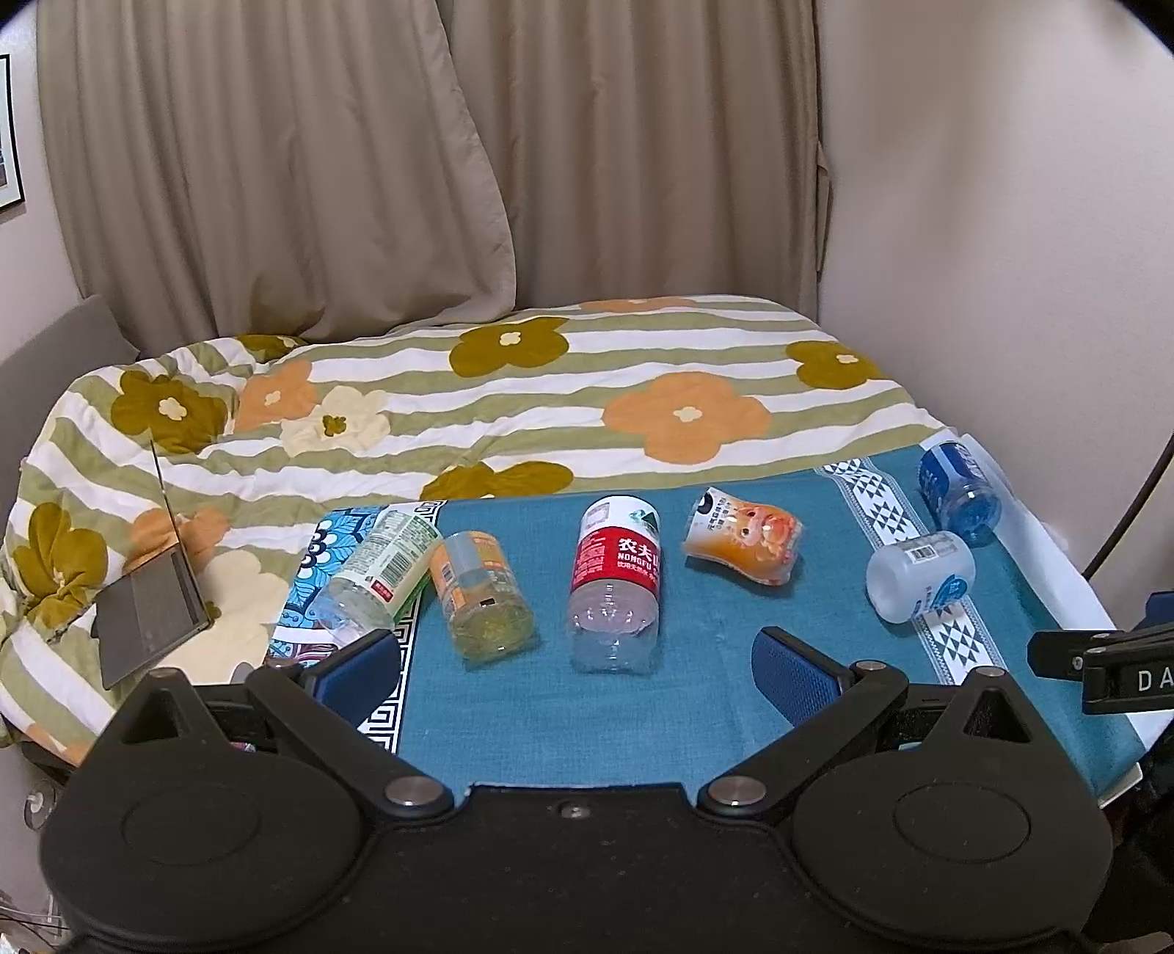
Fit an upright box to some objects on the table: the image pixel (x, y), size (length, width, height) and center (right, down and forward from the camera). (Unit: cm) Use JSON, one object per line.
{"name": "clear bottle with blue label", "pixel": [906, 580], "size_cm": [8.5, 4.8, 6.0], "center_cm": [25.6, 8.1, 35.6]}
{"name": "clear bottle with red label", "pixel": [613, 618], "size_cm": [11.3, 5.8, 6.0], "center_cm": [2.3, 7.7, 38.4]}
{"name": "bottle with orange label", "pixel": [487, 617], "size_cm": [7.4, 5.5, 5.8], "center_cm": [-7.6, 8.9, 37.9]}
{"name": "bottle with green label", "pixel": [372, 588], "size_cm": [11.6, 7.7, 6.2], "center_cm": [-16.1, 8.5, 39.1]}
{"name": "orange snack package", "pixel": [759, 541], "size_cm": [8.2, 4.1, 5.7], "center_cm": [11.8, 5.6, 40.4]}

